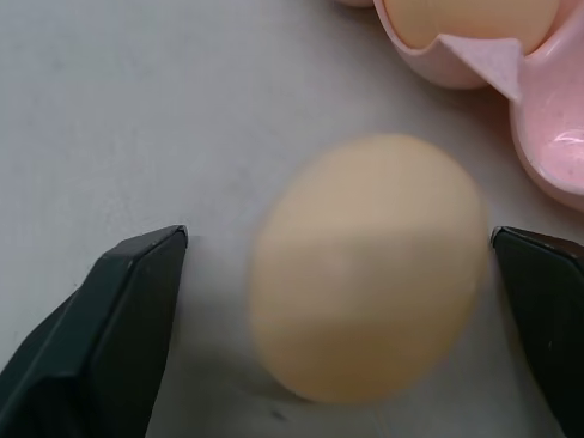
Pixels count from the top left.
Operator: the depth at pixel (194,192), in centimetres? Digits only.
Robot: 11.5
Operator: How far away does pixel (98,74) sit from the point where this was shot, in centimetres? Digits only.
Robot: 13.4
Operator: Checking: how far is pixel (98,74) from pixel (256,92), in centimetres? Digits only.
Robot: 4.7
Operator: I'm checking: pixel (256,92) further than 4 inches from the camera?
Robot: yep
